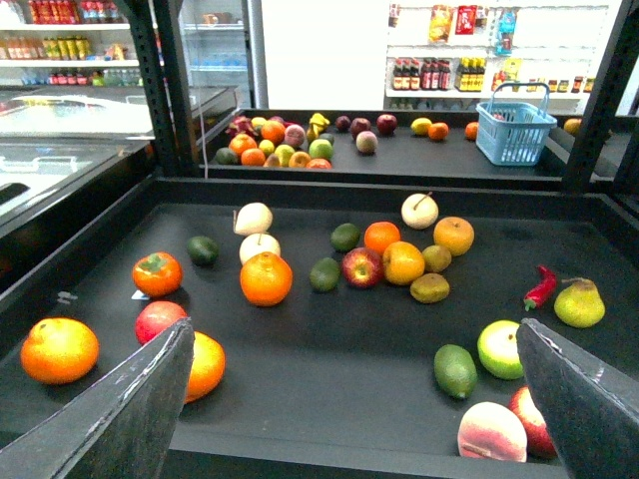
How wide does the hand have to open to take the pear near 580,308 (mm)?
72mm.
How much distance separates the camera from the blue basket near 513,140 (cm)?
136.9cm.
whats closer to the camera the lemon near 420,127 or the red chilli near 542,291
The red chilli.
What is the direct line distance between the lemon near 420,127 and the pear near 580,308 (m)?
1.263m.
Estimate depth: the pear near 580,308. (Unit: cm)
64.5cm.
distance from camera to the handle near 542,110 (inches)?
58.5in.
